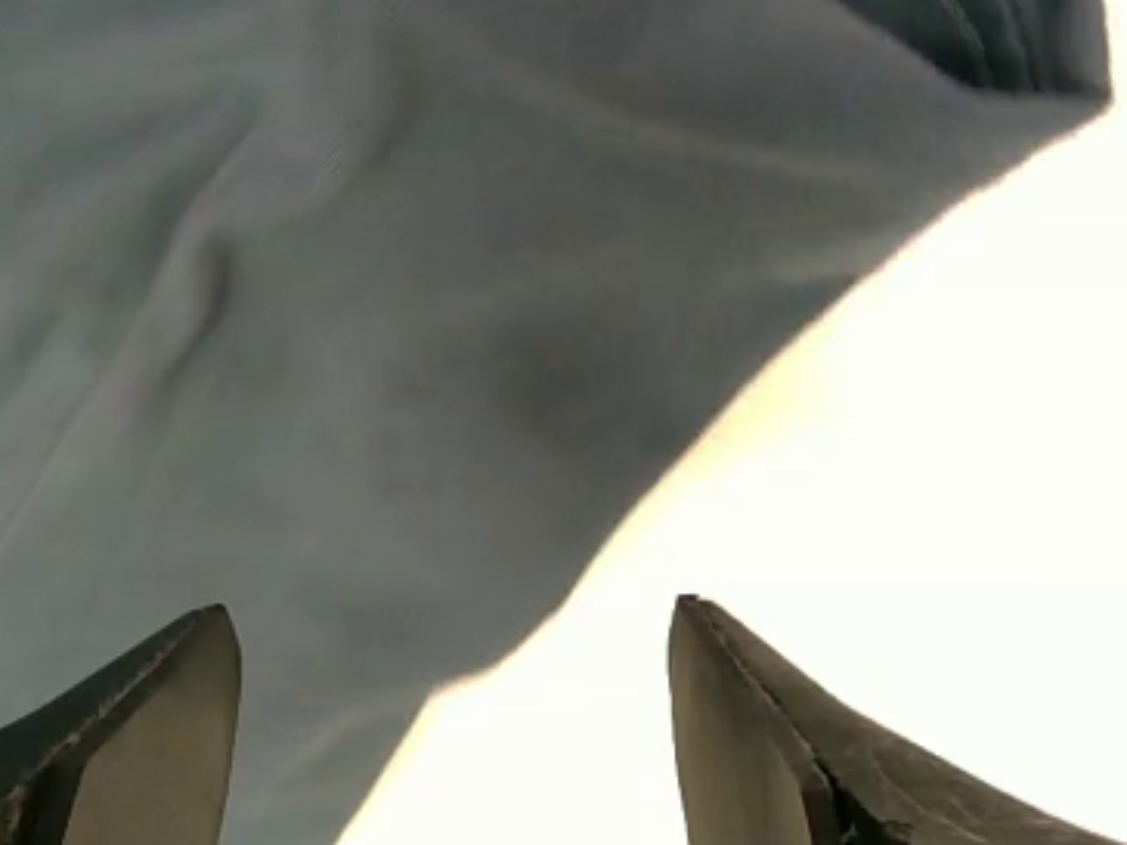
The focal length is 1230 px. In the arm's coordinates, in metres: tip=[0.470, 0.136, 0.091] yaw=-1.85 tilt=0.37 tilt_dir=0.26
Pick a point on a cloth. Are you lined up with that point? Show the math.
Cloth: at (122, 171)
Where the gripper would land: (520, 434)
Error right in the picture ~ -0.054 m
Error up in the picture ~ 0.041 m
Picture right, in the arm's axes = (cos(yaw), sin(yaw)) = (cos(-1.85), sin(-1.85)) = (-0.276, -0.961)
Picture up, in the arm's axes = (-sin(yaw), cos(yaw)) = (0.961, -0.276)
Move = error right * picture right + error up * picture up = -0.054 * (-0.276, -0.961) + 0.041 * (0.961, -0.276) = (0.054, 0.041) m
New position = tip + move = (0.470, 0.136) + (0.054, 0.041) = (0.524, 0.177) m
Length of the move = sqrt(0.054**2 + 0.041**2) = 0.068 m
Lined up (within 0.02 m)? 0.068 >= 0.02, so no
